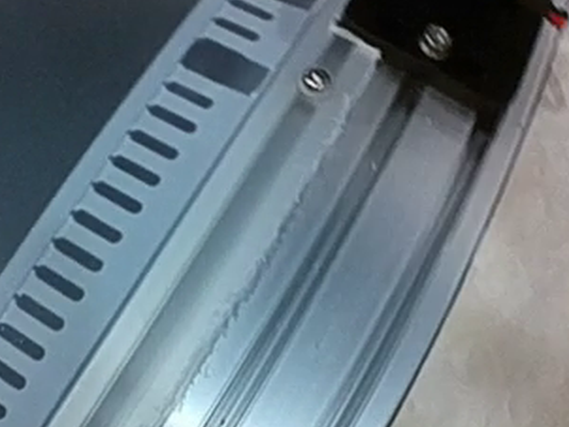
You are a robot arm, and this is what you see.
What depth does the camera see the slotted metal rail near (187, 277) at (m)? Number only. 0.196
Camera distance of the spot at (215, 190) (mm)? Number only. 206
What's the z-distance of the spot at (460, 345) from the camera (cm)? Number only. 19.9
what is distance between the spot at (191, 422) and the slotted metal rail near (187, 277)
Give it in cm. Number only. 4.4
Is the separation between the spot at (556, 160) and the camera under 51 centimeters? Yes
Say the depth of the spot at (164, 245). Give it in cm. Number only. 19.9
